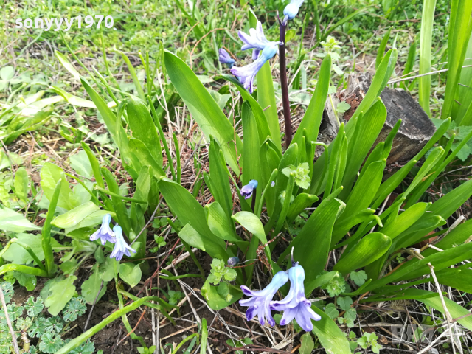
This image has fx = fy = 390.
Question: Width of the blue flower cluster at pixel (285, 305) please.
A. 31 millimeters
B. 53 millimeters
Answer: A

Question: Can u tell how long the drooping flower bell at pixel (296, 302) is
A. 58 millimeters
B. 15 millimeters
C. 114 millimeters
D. 30 millimeters
Answer: D

Question: What's the z-distance of the blue flower cluster at pixel (285, 305) from the camera?
A. 1013 millimeters
B. 311 millimeters
C. 561 millimeters
D. 172 millimeters
Answer: D

Question: Which has the lower depth value, the drooping flower bell at pixel (296, 302) or the dark red flower stem at pixel (285, 82)?
A. the drooping flower bell
B. the dark red flower stem
Answer: A

Question: What would you say the width of the clump of leaves at pixel (299, 174) is?
Answer: 14 millimeters

